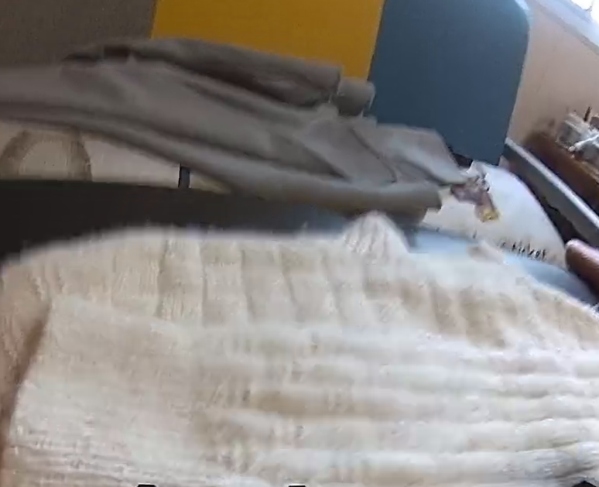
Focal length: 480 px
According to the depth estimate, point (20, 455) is 10.7 centimetres from the camera.
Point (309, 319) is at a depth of 20.4 centimetres.
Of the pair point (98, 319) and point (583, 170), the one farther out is point (583, 170).
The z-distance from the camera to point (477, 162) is 99.4 centimetres.
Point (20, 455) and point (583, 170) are 143.8 centimetres apart.
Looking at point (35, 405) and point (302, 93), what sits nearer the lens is point (35, 405).
